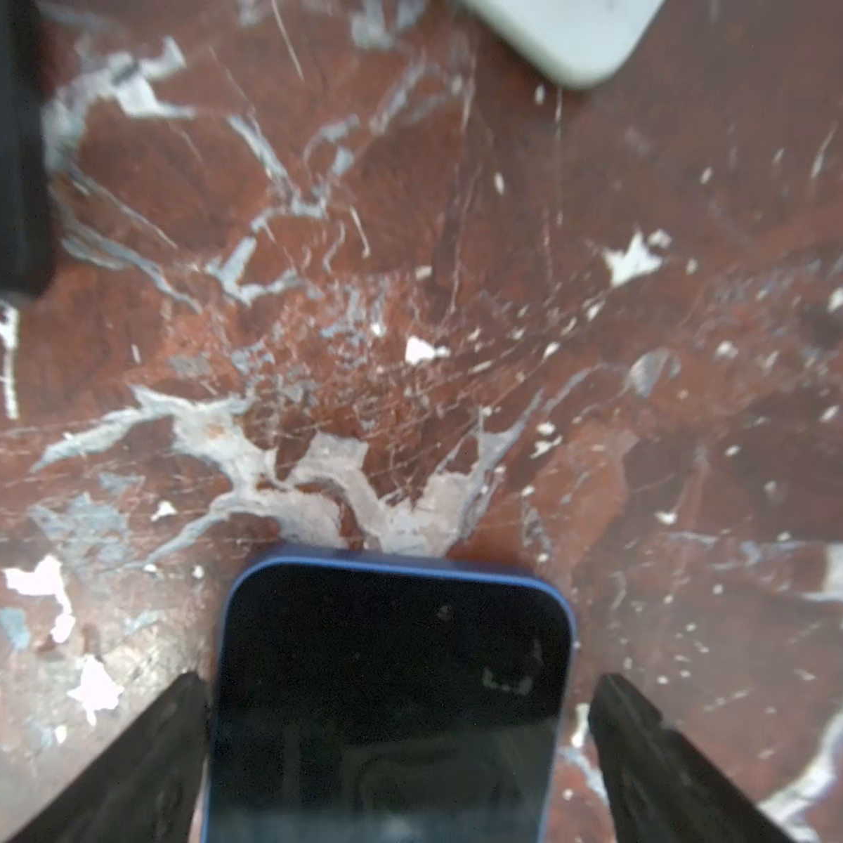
The phone at [387, 700] sits 0.3 cm from the gripper's fingertips.
